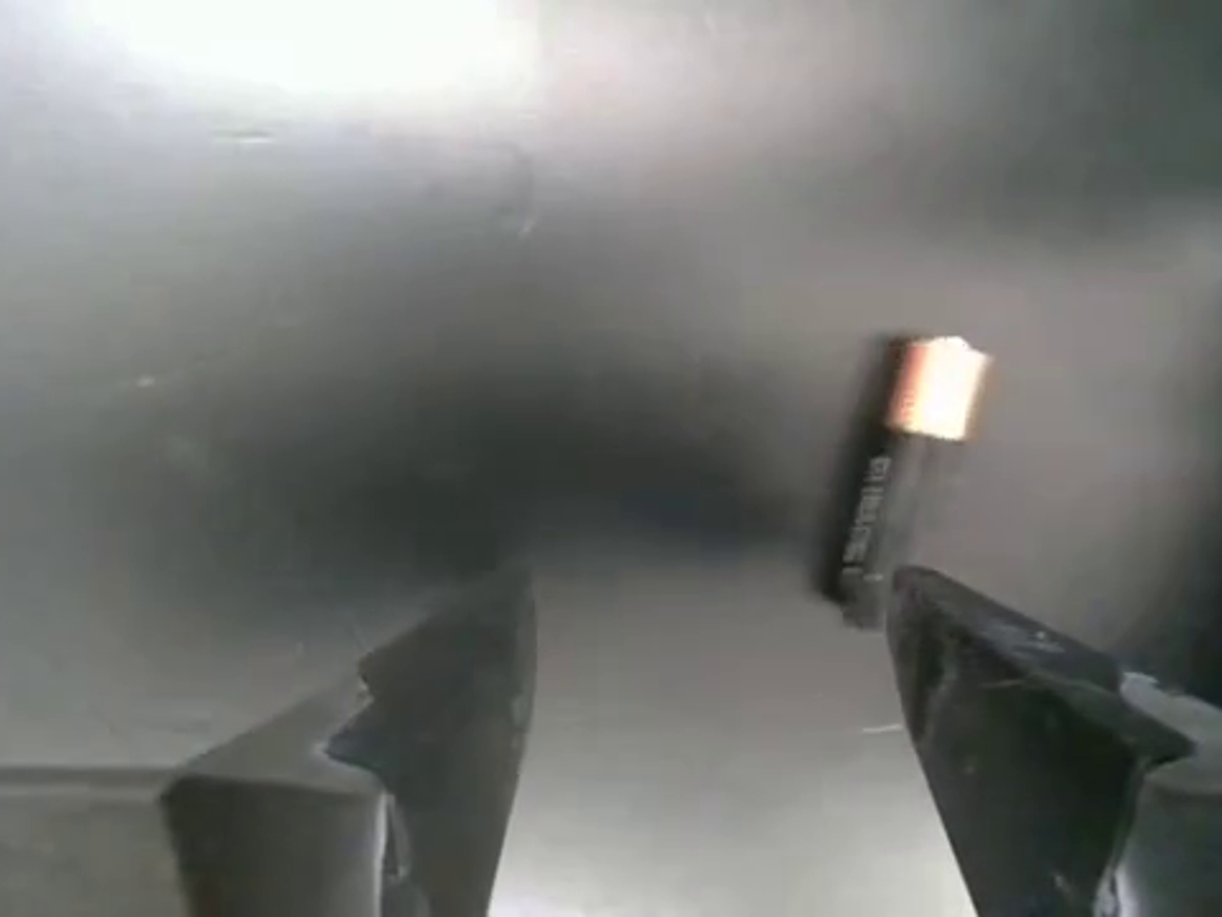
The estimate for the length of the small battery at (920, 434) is 1.9 inches.
